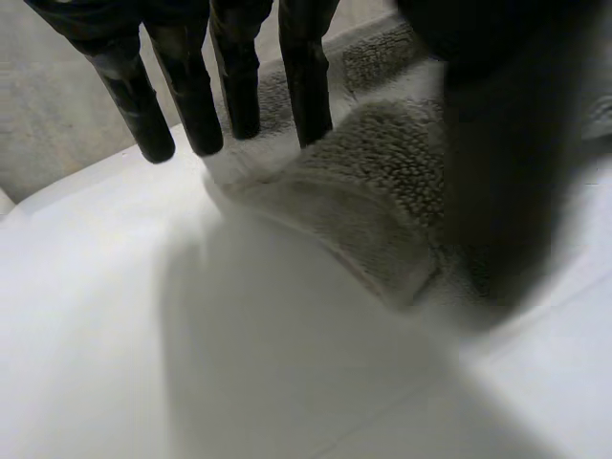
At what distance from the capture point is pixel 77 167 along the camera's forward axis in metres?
0.531

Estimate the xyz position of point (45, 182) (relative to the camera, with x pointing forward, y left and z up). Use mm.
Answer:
(525, 369, 71)

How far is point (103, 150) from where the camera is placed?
0.534 meters

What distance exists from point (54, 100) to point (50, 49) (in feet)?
0.203

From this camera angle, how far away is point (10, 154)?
49.8 centimetres

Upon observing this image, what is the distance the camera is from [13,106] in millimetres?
478

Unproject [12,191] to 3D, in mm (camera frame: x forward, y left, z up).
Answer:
(516, 408, 57)

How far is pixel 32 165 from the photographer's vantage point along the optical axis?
20.14 inches

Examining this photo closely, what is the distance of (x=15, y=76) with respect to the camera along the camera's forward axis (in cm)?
46.6

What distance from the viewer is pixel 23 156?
1.654ft

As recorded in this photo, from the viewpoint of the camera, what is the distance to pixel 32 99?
1.580 ft

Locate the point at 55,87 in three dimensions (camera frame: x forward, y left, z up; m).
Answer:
(0.485, 0.327, 0.190)

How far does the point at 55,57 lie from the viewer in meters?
0.472

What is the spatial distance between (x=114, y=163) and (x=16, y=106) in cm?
14.0
